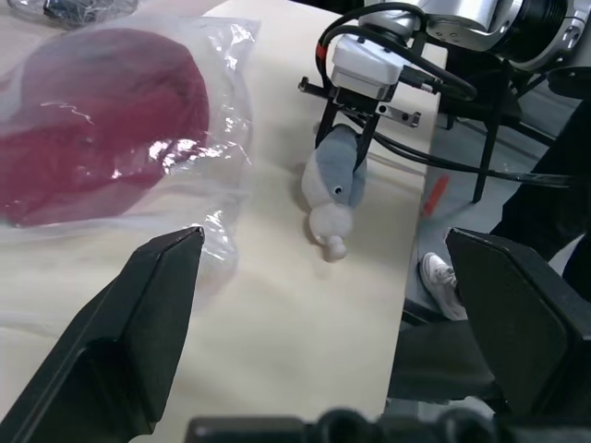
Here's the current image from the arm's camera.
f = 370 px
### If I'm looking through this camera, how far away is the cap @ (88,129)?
The depth is 0.294 meters.

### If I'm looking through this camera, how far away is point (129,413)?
The depth is 0.065 meters.

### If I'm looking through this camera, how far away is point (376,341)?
The depth is 0.256 meters.

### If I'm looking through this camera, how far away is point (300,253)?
The depth is 0.294 meters.

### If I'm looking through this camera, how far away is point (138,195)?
The depth is 0.294 meters.

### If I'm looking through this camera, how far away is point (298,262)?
The depth is 0.289 meters.

